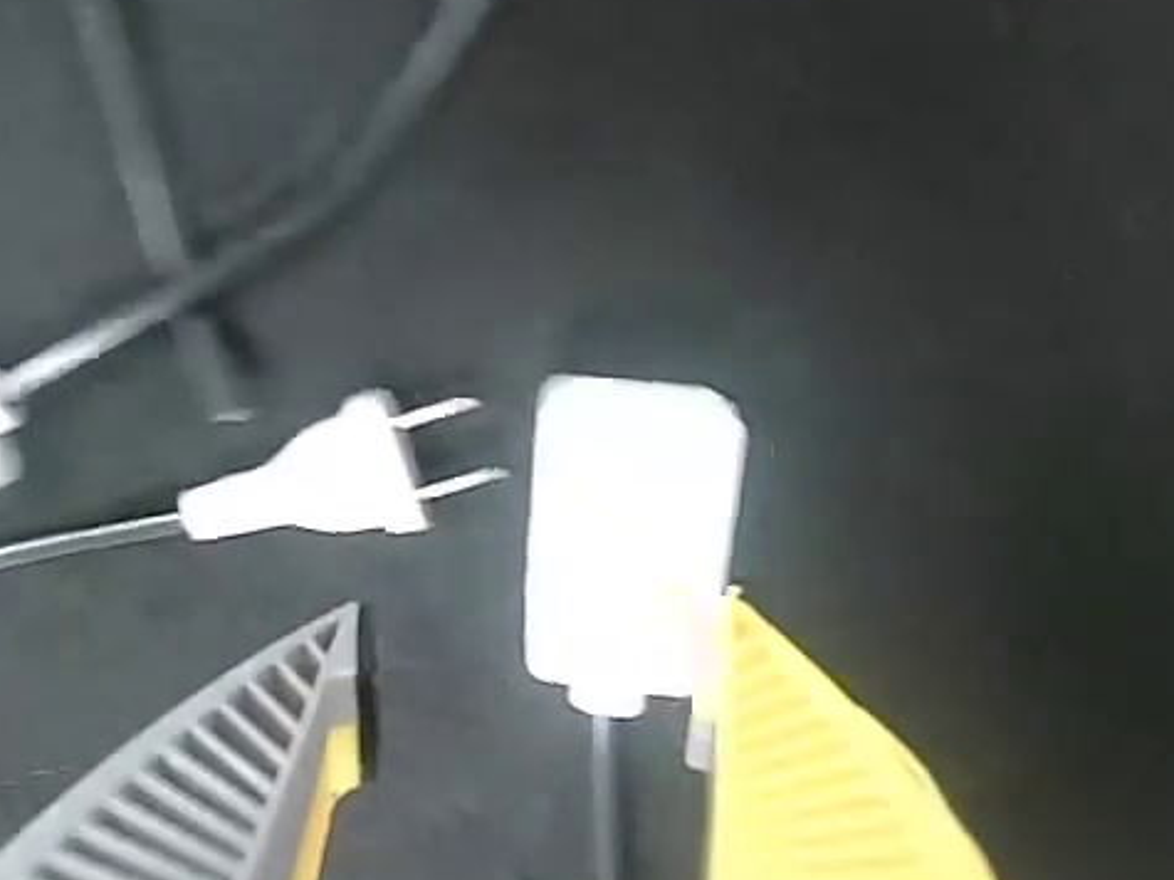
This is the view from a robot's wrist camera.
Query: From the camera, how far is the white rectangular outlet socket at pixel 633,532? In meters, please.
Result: About 0.174 meters
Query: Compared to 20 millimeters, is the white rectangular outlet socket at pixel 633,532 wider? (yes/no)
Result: Yes
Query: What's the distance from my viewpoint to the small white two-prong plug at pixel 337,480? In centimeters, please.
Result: About 18.6 centimeters
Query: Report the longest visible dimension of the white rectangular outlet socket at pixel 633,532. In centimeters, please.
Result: About 5.8 centimeters
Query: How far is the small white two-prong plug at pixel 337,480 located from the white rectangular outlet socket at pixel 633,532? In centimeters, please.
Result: About 4.9 centimeters
